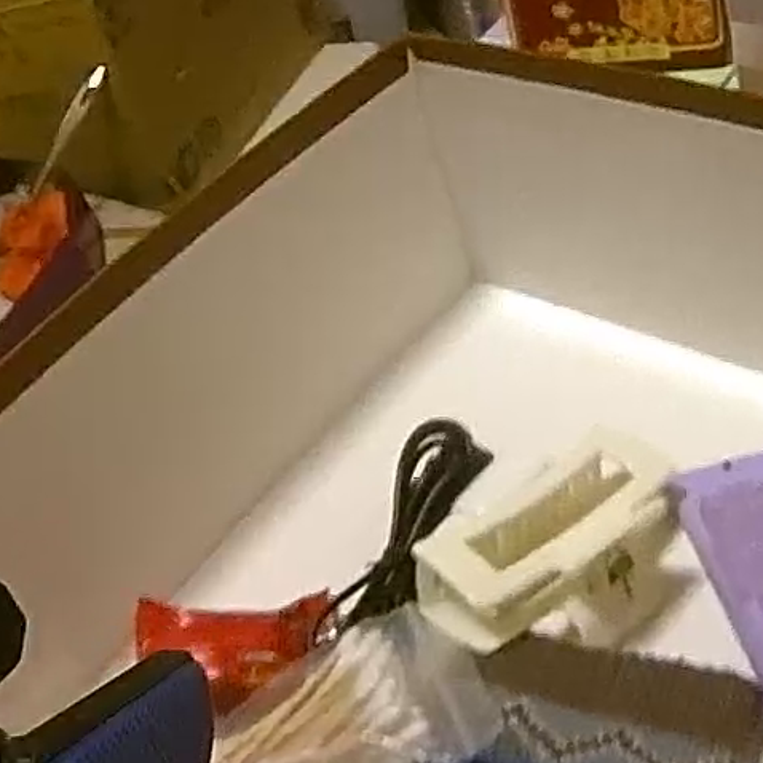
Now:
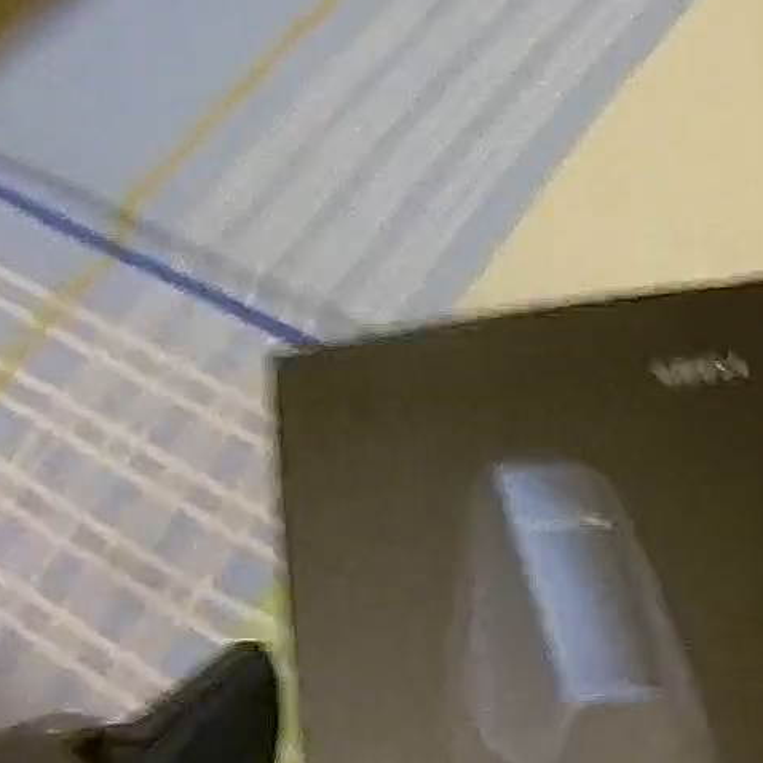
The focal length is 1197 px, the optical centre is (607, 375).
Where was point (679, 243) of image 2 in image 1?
out of view
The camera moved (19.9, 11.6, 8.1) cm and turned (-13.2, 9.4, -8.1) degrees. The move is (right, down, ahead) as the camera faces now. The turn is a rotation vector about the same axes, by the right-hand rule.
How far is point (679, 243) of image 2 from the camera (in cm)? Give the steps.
In image 1: out of view, so can't triangulate
Depth by eye ≈ 23.5 cm
